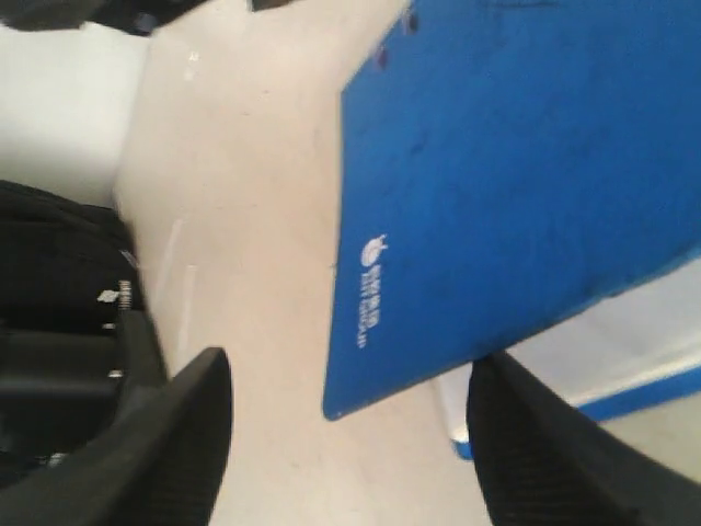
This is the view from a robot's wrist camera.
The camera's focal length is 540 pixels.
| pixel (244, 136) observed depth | 40 cm |
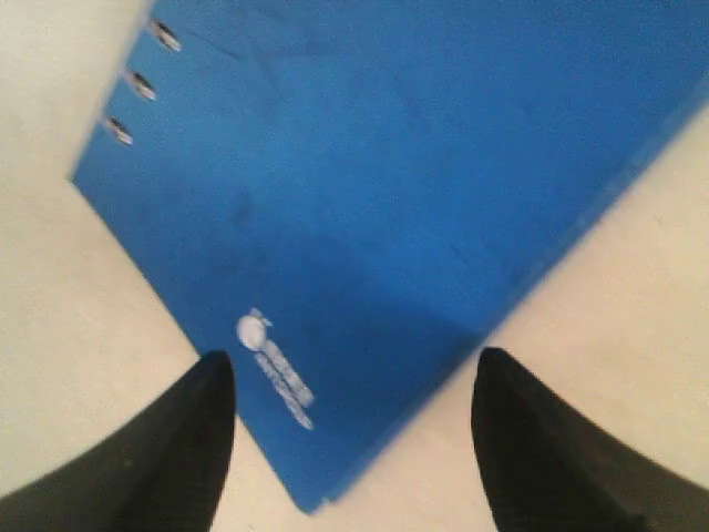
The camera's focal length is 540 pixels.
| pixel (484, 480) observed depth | 11 cm |
